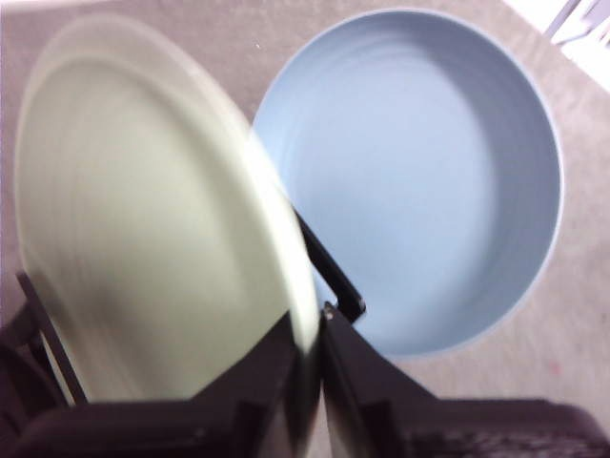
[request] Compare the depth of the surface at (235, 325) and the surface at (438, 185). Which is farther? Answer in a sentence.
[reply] My answer is the surface at (438, 185).
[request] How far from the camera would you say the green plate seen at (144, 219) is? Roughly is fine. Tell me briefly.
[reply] About 17 cm from the camera.
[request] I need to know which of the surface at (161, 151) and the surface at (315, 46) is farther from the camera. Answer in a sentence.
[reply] My answer is the surface at (315, 46).
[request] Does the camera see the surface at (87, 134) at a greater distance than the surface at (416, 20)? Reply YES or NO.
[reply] NO
